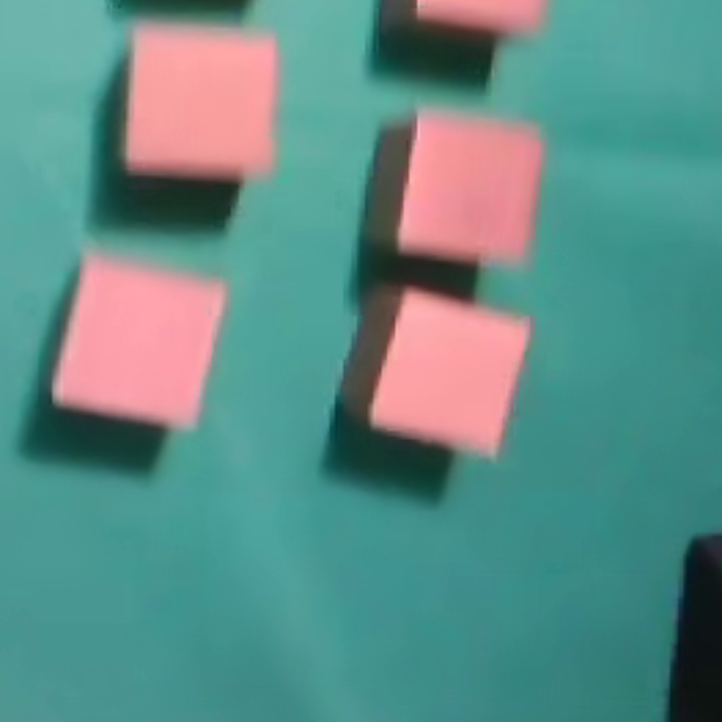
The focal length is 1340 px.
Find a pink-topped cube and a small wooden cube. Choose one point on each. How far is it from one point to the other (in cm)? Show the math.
Pink-topped cube: pixel (144, 325), depth ≈ 28.2 cm
Small wooden cube: pixel (454, 177), depth ≈ 29.1 cm
Gap across the image ≈ 7.3 cm
Depth gap = 29.1 − 28.2 = 0.9 cm
Total distance = √(gap across the image² + depth gap²) = √(7.3² + 0.9²) = 7.4 cm
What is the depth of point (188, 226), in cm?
30.9
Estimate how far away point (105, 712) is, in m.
0.30
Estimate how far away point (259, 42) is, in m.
0.28
